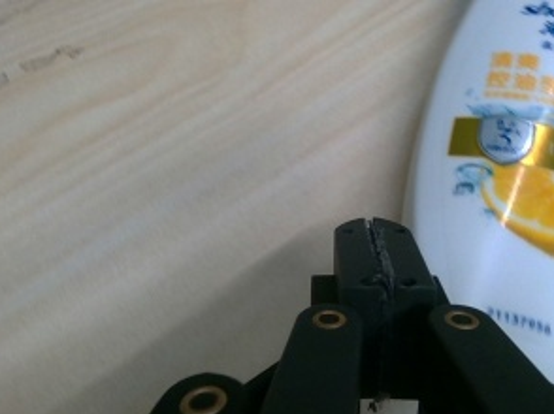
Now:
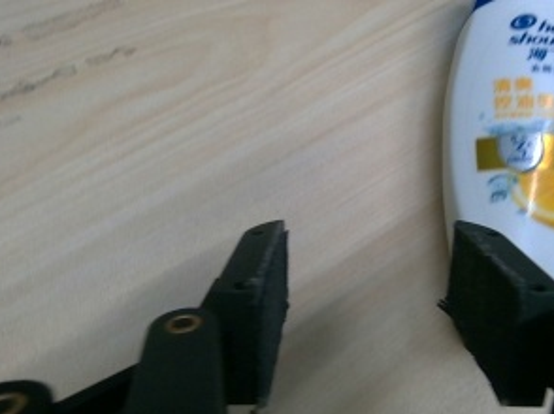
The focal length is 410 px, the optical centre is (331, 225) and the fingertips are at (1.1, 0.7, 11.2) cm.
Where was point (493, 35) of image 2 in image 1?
[505, 2]
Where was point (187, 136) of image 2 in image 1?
[151, 155]
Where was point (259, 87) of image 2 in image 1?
[236, 90]
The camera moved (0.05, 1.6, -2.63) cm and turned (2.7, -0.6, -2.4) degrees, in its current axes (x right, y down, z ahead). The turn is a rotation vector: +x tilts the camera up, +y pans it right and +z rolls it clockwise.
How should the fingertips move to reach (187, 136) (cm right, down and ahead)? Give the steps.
Same point in image 1: (151, 155)
Lens distortion: small
With the camera's turn undone = (151, 155) rotated by (-2.7, 0.6, 2.4) degrees = (160, 168)
Disparity in y = 168 - 136 = 32 px
Pixels from centre = 168 - 225 = -57 px
Depth = (focal length · move down - pixels from centre · move ahead) / disparity = (410 · 1.6 - (-57) · (-2.63)) / 32 = (656 - 149.91) / 32 = 506.09 / 32 = 15.8 cm
Right of the camera = (x - centre x) · depth / focal length = (187 - 331) · 15.8 / 410 = -5.5 cm
Down from the camera = (y - centre y) · depth / focal length = (136 - 225) · 15.8 / 410 = -3.4 cm
From the fingertips = (right, down, depth) - fingertips = (-5.5, -3.4, 15.8) - (1.1, 0.7, 11.2) = (-6.6, -4.1, 4.6) cm
Between the fingers? no
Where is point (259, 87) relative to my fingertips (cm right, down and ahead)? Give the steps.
Same point in image 1: (236, 90)
Lens distortion: small
With the camera's turn undone = (236, 90) rotated by (-2.7, 0.6, 2.4) degrees = (247, 108)
Disparity in y = 108 - 87 = 21 px
Pixels from centre = 108 - 225 = -117 px
Depth = (focal length · move down - pixels from centre · move ahead) / disparity = (410 · 1.6 - (-117) · (-2.63)) / 21 = (656 - 307.71) / 21 = 348.29 / 21 = 16.6 cm
Right of the camera = (x - centre x) · depth / focal length = (259 - 331) · 16.6 / 410 = -2.9 cm
Down from the camera = (y - centre y) · depth / focal length = (87 - 225) · 16.6 / 410 = -5.6 cm
From the fingertips = (right, down, depth) - fingertips = (-2.9, -5.6, 16.6) - (1.1, 0.7, 11.2) = (-4.0, -6.3, 5.4) cm
Between the fingers? no
